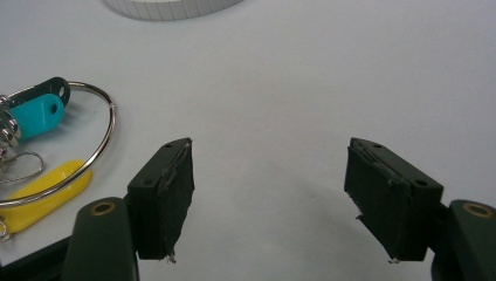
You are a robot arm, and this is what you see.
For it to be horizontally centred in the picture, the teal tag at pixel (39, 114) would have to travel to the right.
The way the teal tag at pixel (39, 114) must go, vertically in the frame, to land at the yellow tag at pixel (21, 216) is down.
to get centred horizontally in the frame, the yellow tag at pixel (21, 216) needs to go right.
